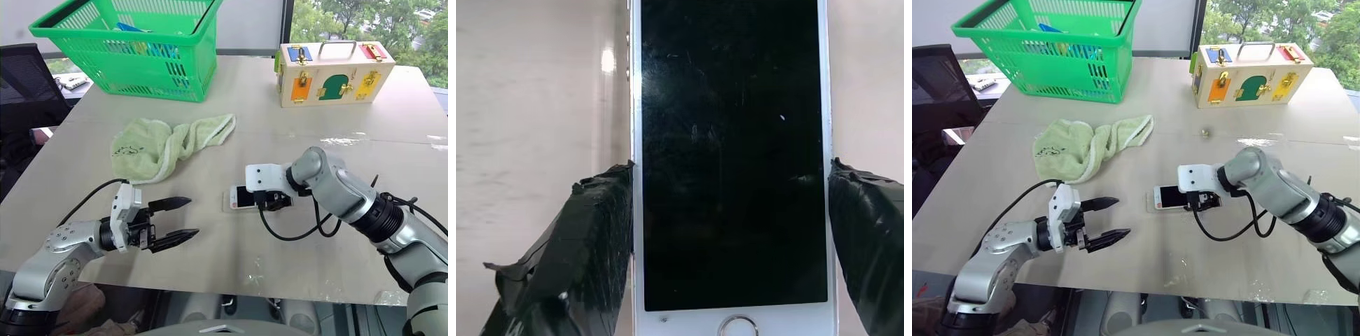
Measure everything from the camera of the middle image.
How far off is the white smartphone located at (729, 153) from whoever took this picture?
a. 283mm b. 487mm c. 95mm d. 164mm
c
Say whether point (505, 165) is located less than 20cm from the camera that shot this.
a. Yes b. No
a
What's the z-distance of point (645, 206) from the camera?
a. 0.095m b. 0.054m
a
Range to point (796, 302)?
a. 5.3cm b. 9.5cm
b
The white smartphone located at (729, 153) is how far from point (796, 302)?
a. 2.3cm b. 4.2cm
b
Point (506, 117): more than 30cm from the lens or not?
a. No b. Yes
a
